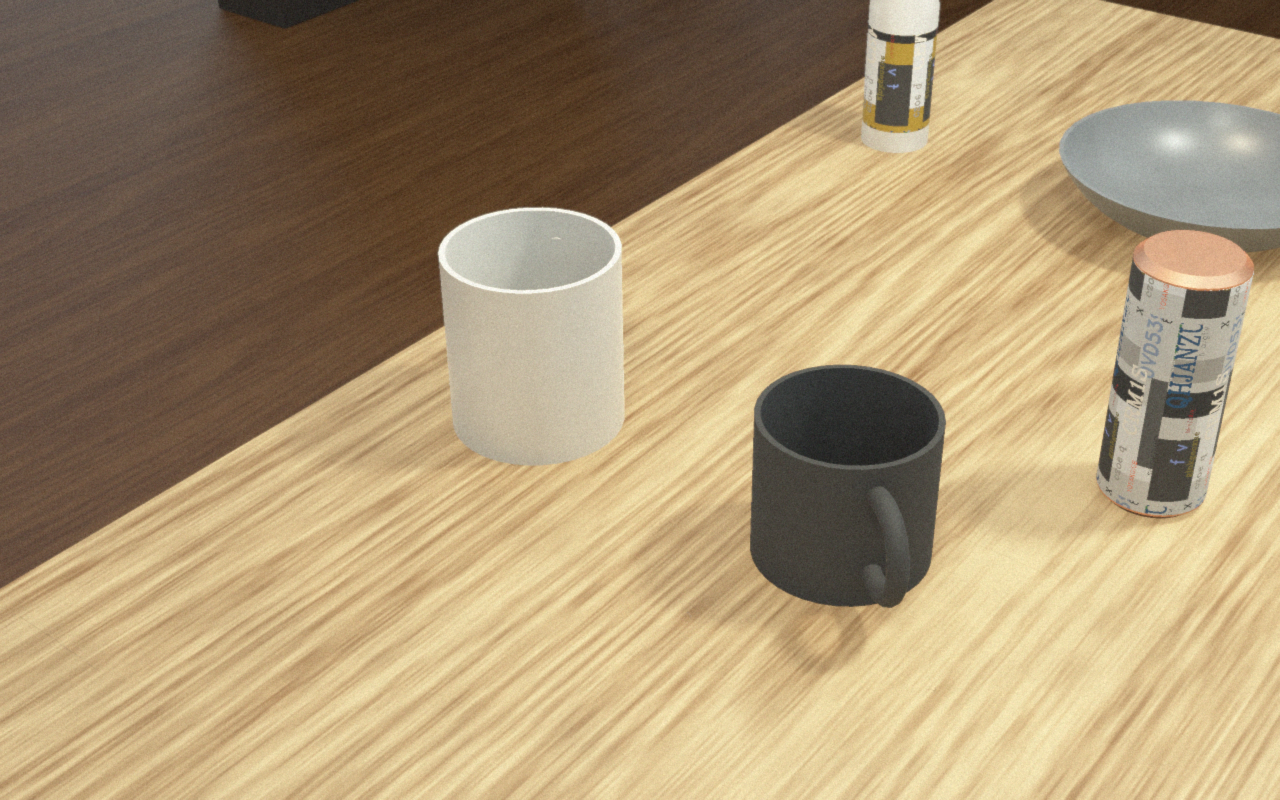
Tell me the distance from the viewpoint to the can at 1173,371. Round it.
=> About 77 centimetres.
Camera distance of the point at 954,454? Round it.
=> About 87 centimetres.
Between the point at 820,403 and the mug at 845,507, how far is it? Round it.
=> About 8 centimetres.
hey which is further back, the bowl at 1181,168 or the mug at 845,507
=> The bowl.
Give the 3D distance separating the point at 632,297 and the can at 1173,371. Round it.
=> About 35 centimetres.
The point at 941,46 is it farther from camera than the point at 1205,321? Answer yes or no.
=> Yes.
